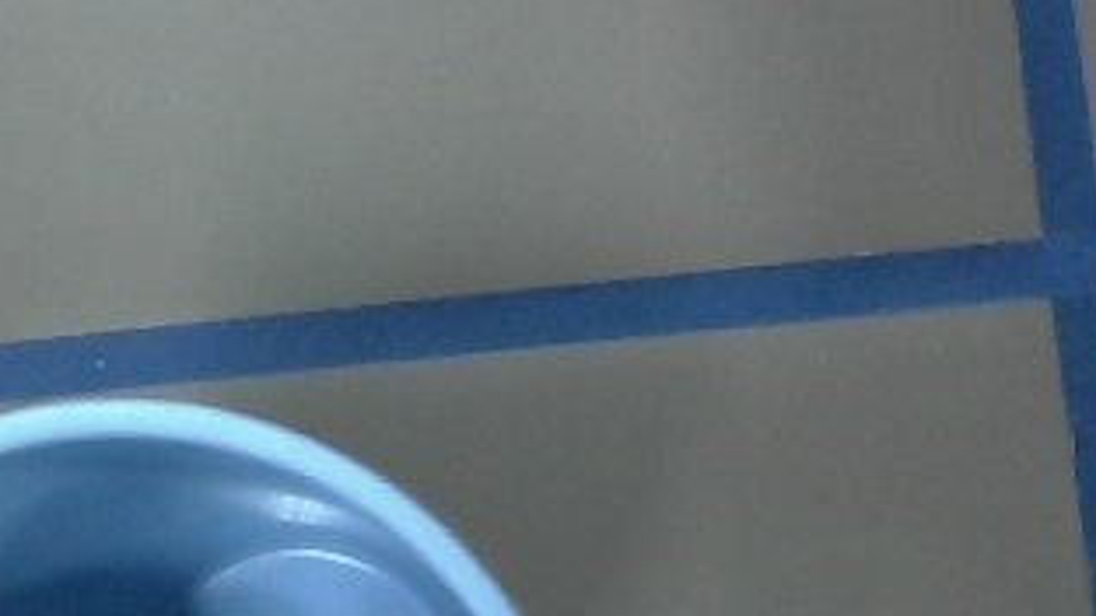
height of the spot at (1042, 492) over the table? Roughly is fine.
0 mm.
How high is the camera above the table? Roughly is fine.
257 mm.
